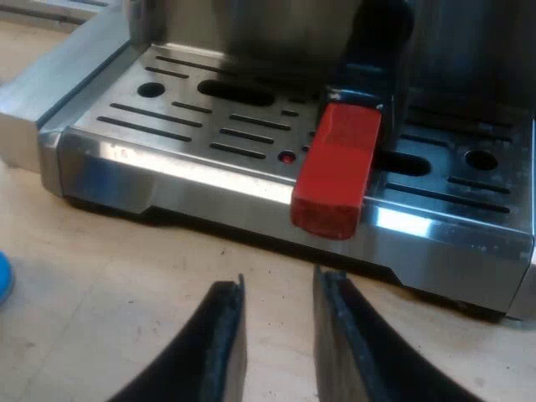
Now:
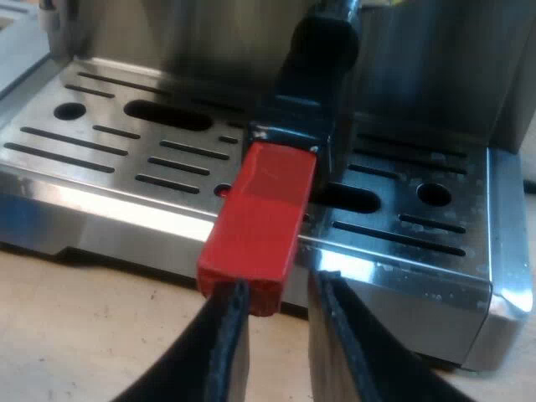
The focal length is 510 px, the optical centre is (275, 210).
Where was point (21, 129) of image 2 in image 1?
[110, 105]
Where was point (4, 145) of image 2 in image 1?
[98, 118]
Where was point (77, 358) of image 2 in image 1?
[161, 300]
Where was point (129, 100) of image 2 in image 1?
[201, 80]
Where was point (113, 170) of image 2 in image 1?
[190, 139]
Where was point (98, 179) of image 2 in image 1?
[178, 147]
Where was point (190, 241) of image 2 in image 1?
[259, 200]
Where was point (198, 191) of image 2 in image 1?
[265, 156]
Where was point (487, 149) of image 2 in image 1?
[533, 120]
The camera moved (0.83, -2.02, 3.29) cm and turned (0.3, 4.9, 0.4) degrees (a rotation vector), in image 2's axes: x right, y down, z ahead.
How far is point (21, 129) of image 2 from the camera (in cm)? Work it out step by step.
Match in image 1: (110, 105)
Lens distortion: small
Without the rotation = (110, 105) rotated by (-0.3, -4.9, -0.4) degrees = (60, 106)
Parallax in x = 60 - 21 = 39 px
Pixels from centre = 60 - 275 = -215 px
Depth = (focal length * move right - pixels from centre * move ahead) / parallax = (510 * 0.83 - (-215) * 3.29) / 39 = (423.3 - (-707.35)) / 39 = 1130.65 / 39 = 29.0 cm
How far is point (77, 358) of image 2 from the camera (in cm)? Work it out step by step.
Match in image 1: (161, 300)
Lens distortion: small
Without the rotation = (161, 300) rotated by (-0.3, -4.9, -0.4) degrees = (115, 306)
Parallax in y = 306 - 358 = -52 px
Pixels from centre = 306 - 210 = 96 px
Depth = (focal length * move down - pixels from centre * move ahead) / parallax = (510 * (-2.02) - 96 * 3.29) / (-52) = (-1030.2 - 315.84) / (-52) = -1346.04 / (-52) = 25.9 cm
